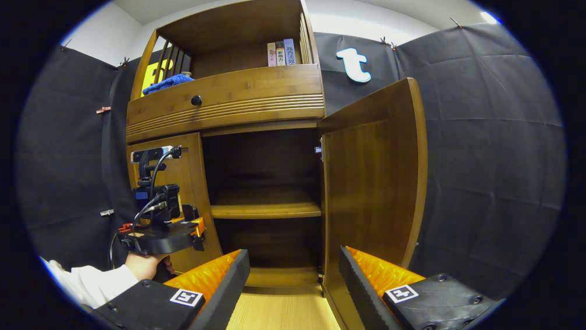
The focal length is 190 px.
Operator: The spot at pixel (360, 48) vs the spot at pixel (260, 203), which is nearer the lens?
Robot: the spot at pixel (260, 203)
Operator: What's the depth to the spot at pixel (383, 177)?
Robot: 167 mm
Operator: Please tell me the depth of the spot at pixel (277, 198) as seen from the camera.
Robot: 547 mm
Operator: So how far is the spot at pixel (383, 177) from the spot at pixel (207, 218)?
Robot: 399 mm
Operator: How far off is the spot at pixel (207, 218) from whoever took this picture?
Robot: 399 mm
